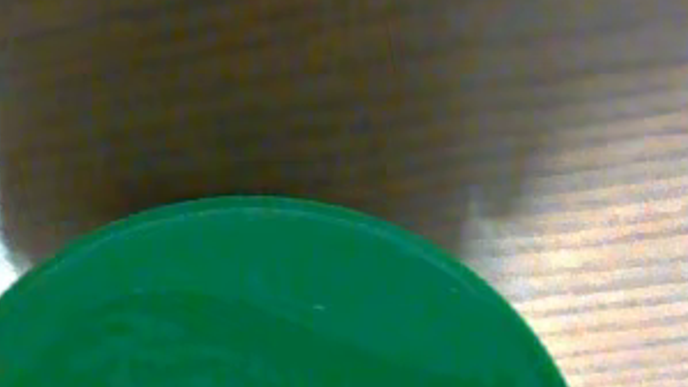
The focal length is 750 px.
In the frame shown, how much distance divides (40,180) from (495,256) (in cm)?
6.6

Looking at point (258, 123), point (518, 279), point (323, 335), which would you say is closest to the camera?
point (323, 335)

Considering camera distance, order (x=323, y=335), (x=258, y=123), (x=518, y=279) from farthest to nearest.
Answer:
(x=518, y=279) → (x=258, y=123) → (x=323, y=335)

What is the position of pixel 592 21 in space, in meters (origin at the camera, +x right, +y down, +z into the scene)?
(0.028, -0.020, 0.091)

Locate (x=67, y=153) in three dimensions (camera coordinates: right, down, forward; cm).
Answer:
(-3.5, -0.5, 9.0)

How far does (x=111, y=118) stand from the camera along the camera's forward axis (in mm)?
88

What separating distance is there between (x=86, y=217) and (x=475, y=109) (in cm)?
5.2

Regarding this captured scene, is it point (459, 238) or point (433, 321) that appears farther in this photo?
point (459, 238)

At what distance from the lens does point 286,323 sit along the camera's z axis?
70 mm

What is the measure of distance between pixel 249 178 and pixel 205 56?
19 millimetres

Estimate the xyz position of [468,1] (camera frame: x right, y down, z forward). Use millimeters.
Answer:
(13, -22, 86)

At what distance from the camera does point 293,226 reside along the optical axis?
0.08 meters

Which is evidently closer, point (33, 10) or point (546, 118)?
point (33, 10)

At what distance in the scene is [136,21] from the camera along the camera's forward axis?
0.08 m

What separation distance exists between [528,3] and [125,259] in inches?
2.08

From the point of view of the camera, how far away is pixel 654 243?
11.8 centimetres

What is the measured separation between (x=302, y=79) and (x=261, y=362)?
0.118ft

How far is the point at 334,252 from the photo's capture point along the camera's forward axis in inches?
2.95

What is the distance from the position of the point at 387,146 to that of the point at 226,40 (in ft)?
0.09

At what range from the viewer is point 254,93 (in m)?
0.09

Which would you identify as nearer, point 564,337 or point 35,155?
point 35,155

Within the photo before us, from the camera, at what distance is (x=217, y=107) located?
9.0 cm

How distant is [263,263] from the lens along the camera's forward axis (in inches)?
2.87
